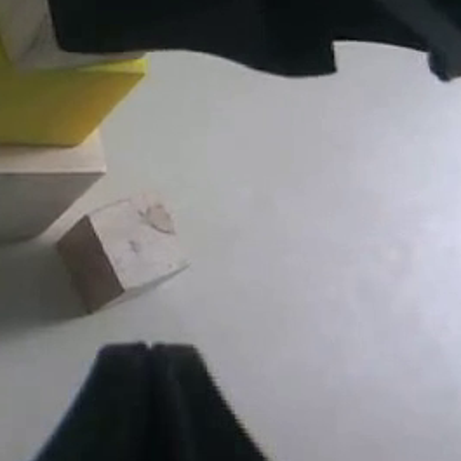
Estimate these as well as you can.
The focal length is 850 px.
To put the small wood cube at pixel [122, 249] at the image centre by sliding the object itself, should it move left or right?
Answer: right
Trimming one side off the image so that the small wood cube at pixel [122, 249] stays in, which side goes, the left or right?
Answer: right
